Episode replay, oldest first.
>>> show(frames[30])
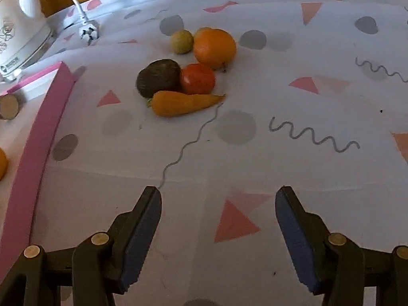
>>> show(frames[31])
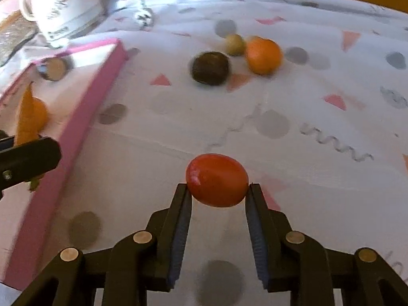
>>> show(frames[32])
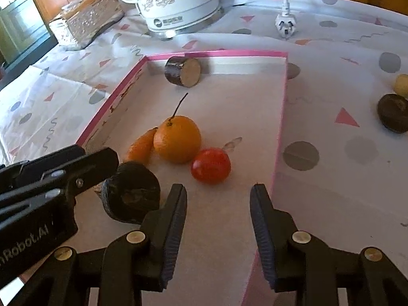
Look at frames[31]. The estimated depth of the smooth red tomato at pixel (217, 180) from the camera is 111 millimeters.
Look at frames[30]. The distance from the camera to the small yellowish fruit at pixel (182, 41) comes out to 247 millimeters.
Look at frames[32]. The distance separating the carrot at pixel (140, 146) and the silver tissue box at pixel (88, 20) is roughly 464 millimeters.
